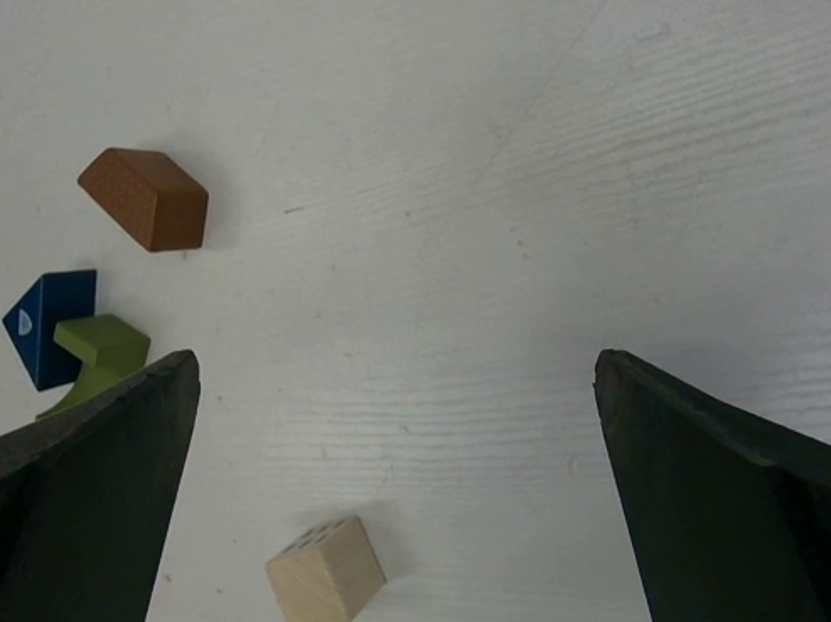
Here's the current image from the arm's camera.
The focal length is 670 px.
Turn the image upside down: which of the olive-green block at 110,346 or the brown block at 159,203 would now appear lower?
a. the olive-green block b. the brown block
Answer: b
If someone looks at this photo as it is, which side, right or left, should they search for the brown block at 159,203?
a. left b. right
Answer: a
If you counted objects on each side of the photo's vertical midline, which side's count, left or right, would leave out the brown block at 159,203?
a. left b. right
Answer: b
